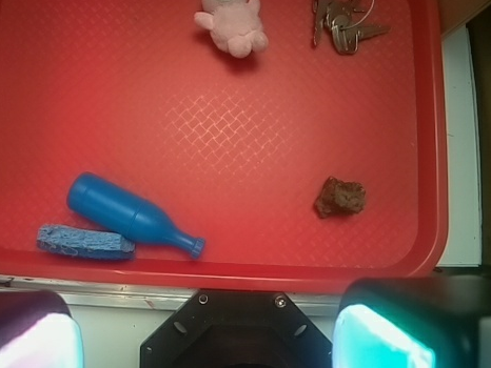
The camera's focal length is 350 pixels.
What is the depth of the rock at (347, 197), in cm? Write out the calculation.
Real size ≈ 3.7 cm
Opposite edges: (316, 197), (365, 197)
Size in pixels = 365 - 316 = 49 px
Depth = focal length · real size / size in pixels = 350 · 3.7 / 49 = 26.4 cm
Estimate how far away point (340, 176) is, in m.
0.29
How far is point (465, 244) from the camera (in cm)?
28.7
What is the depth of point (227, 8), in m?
0.28
